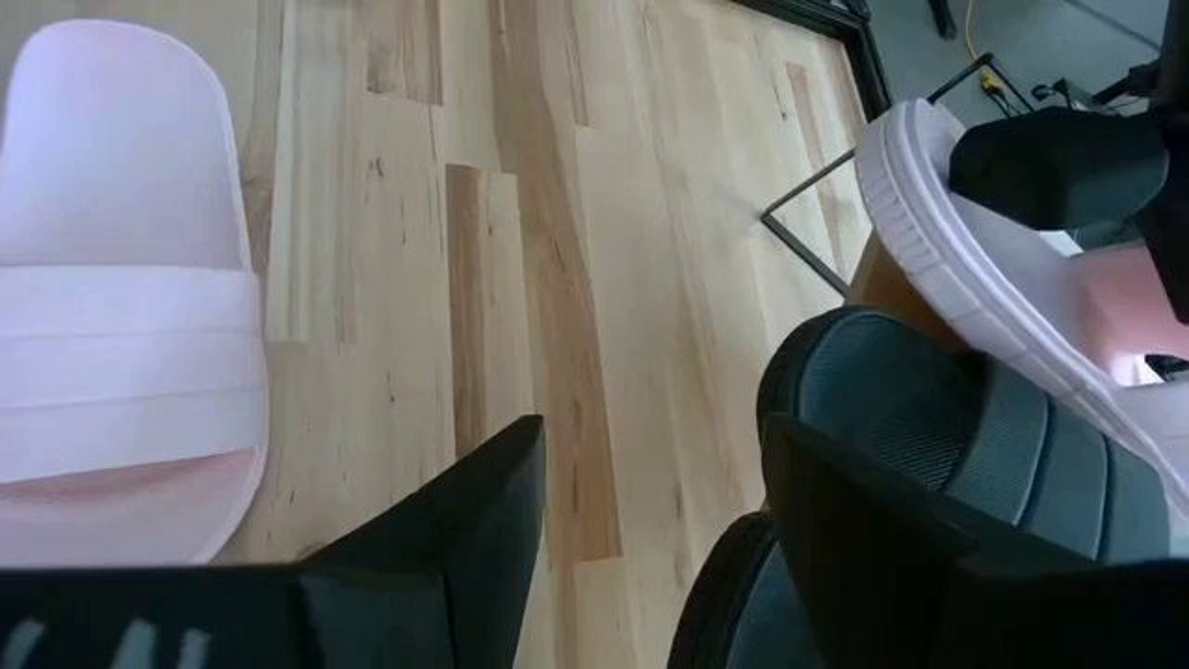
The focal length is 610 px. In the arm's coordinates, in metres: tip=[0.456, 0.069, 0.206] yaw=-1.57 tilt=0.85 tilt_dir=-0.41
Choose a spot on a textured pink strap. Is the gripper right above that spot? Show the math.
Textured pink strap: pixel (134, 378)
Where the gripper would land: (443, 532)
Offset right in the image: about -0.123 m
Offset up in the image: about 0.042 m
Image right, in the arm's axes = (cos(yaw), sin(yaw)) = (cos(-1.57), sin(-1.57)) = (0.001, -1.000)
Image up, in the arm's axes = (-sin(yaw), cos(yaw)) = (1.000, 0.001)
Move = offset right * image right + offset up * image up = -0.123 * (0.001, -1.000) + 0.042 * (1.000, 0.001) = (0.042, 0.123) m
Goal = tip + move = (0.456, 0.069) + (0.042, 0.123) = (0.498, 0.192) m
Length of the move = sqrt(0.042^2 + 0.123^2) = 0.130 m
Lined up (within 0.02 m)? 0.130 >= 0.02, so no
